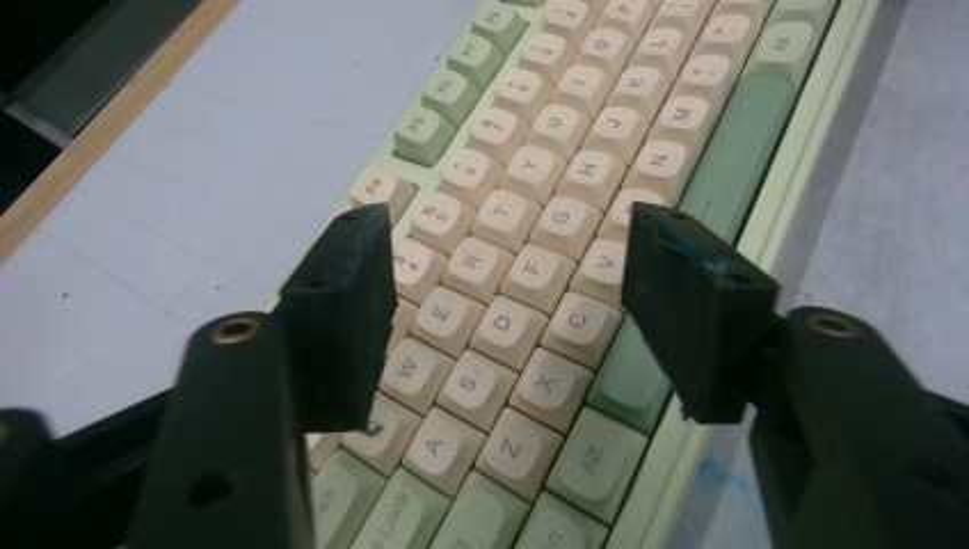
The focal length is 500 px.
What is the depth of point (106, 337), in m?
0.24
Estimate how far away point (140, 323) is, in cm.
23.4
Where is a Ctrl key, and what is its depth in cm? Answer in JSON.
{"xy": [407, 511], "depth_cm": 12.5}
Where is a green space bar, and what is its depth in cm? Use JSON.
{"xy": [732, 168], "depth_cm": 14.3}
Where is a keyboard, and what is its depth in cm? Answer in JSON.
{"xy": [599, 106], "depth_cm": 17.1}
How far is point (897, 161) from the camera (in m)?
0.16
